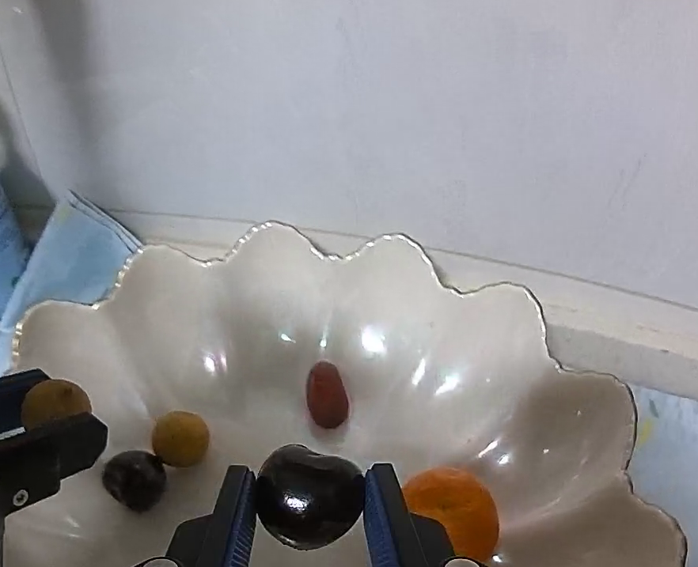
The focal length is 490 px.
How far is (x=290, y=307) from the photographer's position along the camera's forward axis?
0.777ft

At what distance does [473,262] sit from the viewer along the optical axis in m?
0.239

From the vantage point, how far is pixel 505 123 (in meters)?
0.192

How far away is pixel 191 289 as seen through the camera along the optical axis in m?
0.231

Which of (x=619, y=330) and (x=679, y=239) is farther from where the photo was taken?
(x=619, y=330)

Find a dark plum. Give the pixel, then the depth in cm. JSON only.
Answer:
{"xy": [307, 504], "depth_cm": 10.4}

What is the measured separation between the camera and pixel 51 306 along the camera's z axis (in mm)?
197

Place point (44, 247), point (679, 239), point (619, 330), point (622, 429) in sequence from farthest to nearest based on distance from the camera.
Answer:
point (44, 247) > point (619, 330) > point (679, 239) > point (622, 429)

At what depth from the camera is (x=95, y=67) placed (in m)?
0.216

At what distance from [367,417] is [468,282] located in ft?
0.272

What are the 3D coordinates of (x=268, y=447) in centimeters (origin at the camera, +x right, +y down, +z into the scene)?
(-3.6, 7.5, 21.3)

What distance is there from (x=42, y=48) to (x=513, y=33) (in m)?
0.239

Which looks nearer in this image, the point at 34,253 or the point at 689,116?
the point at 689,116

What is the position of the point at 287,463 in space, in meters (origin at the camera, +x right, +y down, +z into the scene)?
(-0.015, 0.043, 0.112)

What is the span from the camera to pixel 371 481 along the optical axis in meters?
0.107

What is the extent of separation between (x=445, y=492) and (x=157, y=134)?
0.220m

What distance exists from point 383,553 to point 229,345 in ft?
0.543

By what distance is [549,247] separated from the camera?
0.223 m
